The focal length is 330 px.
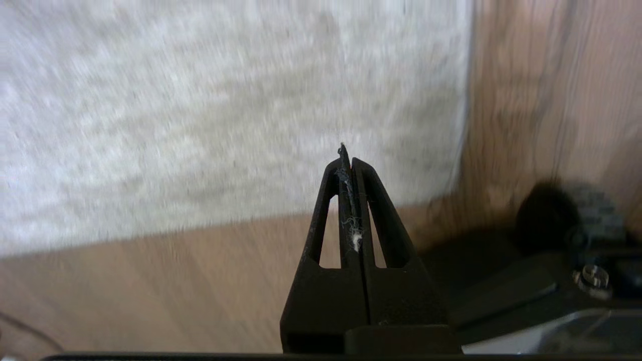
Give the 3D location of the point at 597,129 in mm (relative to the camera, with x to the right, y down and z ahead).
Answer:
(400, -78, 459)

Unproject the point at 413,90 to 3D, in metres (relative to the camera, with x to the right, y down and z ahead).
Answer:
(0.123, -0.122, 0.424)

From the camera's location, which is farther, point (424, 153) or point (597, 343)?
point (424, 153)

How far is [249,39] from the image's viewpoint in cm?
39.7

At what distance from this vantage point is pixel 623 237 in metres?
0.398

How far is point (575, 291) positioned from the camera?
1.042 feet

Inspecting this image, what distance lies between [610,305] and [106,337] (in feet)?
3.170

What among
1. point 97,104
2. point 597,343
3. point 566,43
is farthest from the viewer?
point 97,104

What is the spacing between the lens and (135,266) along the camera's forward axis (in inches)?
25.23

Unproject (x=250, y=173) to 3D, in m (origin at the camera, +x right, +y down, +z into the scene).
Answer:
(-0.106, -0.015, 0.502)

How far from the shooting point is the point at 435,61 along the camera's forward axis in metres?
0.404

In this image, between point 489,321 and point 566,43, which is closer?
point 489,321

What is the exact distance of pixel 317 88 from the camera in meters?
0.427

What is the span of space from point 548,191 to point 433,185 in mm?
199

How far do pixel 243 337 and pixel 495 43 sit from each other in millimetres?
761

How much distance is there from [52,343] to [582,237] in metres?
1.120

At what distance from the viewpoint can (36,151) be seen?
0.496 meters

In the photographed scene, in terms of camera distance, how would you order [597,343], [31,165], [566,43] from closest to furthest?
1. [597,343]
2. [566,43]
3. [31,165]

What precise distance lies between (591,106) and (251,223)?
1.770ft

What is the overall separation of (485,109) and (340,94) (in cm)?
20.5

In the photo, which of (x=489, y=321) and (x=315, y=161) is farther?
(x=315, y=161)

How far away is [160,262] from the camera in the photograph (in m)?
0.633

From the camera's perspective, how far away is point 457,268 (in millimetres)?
474
